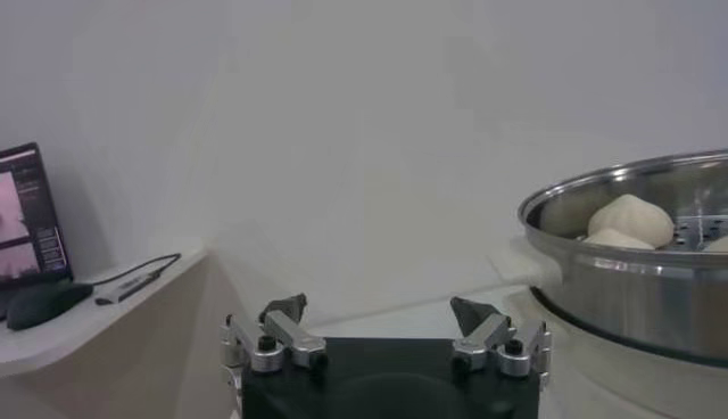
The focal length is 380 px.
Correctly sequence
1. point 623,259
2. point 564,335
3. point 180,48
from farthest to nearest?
point 180,48, point 564,335, point 623,259

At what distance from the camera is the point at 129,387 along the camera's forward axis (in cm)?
80.6

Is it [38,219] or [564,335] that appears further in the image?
[38,219]

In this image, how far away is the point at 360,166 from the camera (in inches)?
26.37

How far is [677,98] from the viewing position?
600mm

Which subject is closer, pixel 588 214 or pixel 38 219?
pixel 588 214

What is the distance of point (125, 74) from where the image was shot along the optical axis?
2.182 feet

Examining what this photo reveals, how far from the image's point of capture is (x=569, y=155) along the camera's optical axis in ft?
2.09

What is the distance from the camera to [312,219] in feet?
2.28

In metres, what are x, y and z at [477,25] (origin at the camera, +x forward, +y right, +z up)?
(0.608, 0.182, 0.302)

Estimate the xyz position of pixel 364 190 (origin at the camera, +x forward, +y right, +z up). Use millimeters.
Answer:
(678, -2, 37)

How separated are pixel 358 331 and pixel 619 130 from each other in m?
0.56

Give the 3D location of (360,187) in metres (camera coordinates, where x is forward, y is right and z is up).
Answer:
(0.677, -0.010, 0.043)

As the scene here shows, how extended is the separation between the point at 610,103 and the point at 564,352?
47.4 cm

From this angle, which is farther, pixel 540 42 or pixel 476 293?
pixel 476 293

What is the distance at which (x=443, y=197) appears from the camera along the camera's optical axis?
2.197 ft

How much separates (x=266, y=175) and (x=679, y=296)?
0.60 m

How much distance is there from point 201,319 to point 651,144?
0.88 metres

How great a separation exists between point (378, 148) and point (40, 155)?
0.61 meters

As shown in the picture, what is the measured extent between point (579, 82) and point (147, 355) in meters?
0.98

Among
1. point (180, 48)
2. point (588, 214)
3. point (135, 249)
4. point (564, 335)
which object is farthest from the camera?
point (135, 249)

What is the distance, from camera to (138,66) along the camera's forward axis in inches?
26.02

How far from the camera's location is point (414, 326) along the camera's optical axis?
0.64m
